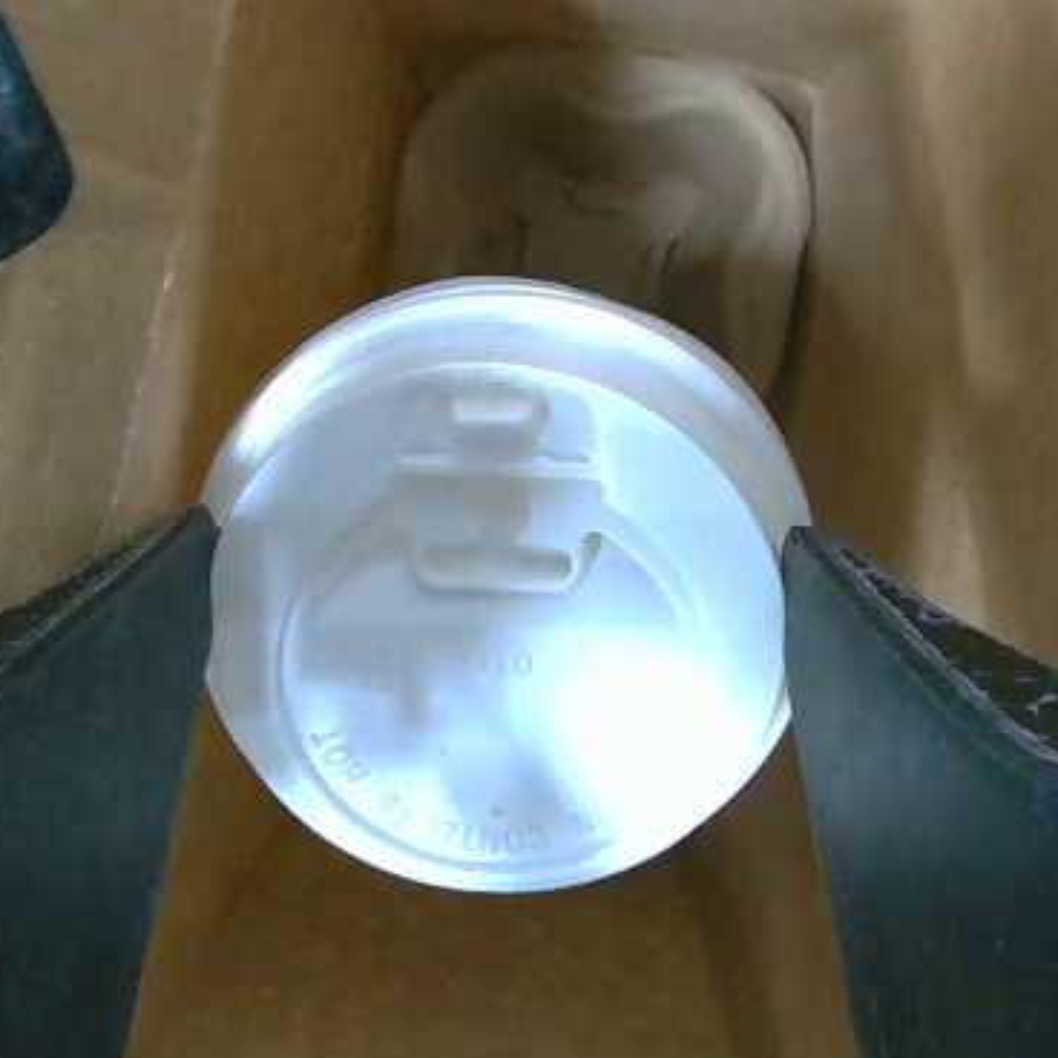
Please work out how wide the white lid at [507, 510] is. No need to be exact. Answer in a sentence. The width across the white lid at [507, 510] works out to 0.07 metres.
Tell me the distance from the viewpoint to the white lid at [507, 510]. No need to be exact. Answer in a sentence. Looking through the camera, the white lid at [507, 510] is about 0.14 metres away.
